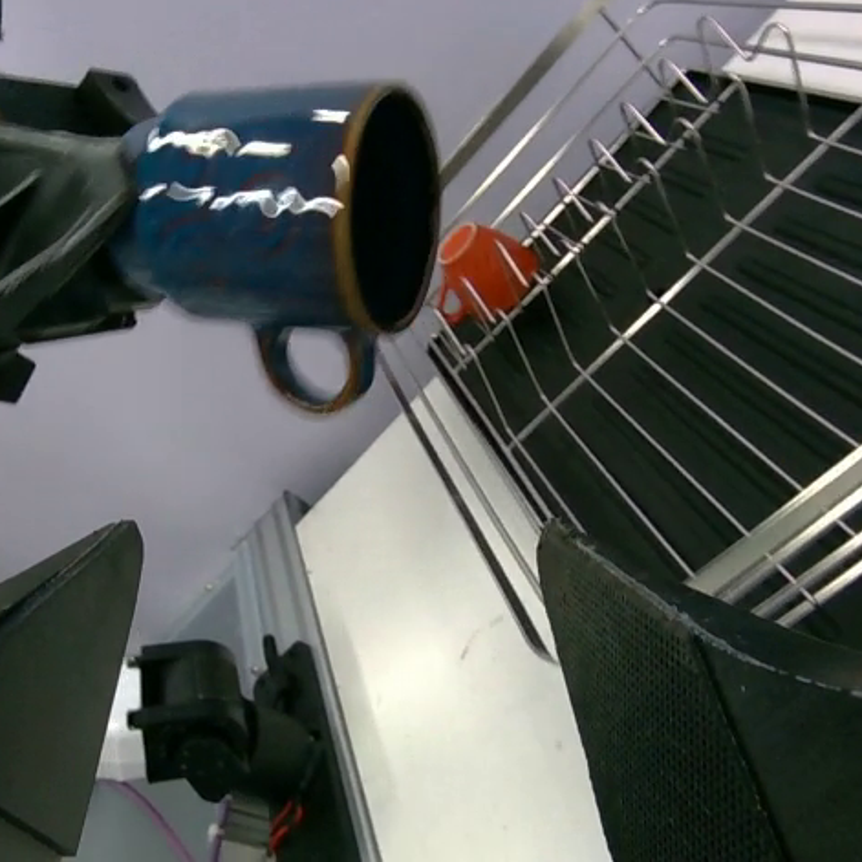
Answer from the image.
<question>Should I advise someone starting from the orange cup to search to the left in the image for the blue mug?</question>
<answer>yes</answer>
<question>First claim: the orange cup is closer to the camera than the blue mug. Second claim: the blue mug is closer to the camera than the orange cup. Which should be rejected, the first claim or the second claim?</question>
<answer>the first claim</answer>
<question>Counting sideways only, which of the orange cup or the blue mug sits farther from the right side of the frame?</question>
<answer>the blue mug</answer>
